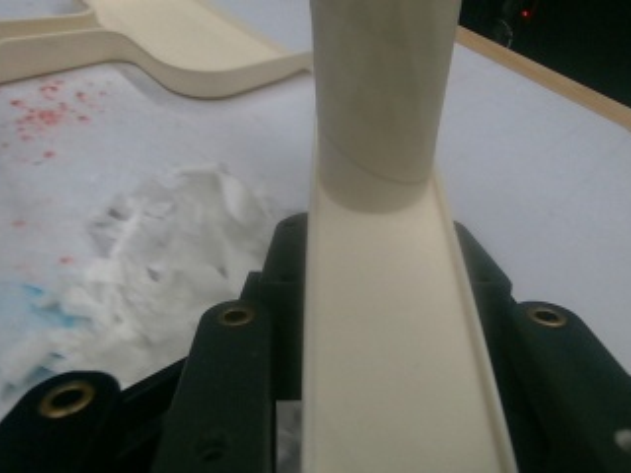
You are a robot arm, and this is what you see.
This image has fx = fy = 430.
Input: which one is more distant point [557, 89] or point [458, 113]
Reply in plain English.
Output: Checking point [557, 89] against point [458, 113], the farther from the camera turns out to be point [557, 89].
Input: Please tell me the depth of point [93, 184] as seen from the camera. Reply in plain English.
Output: Point [93, 184] lies at roughly 19 cm from the camera.
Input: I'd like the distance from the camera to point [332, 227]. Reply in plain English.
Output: The distance from the camera to point [332, 227] comes out to 9 cm.
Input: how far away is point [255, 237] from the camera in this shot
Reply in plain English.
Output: In camera coordinates, point [255, 237] has a depth of 18 cm.
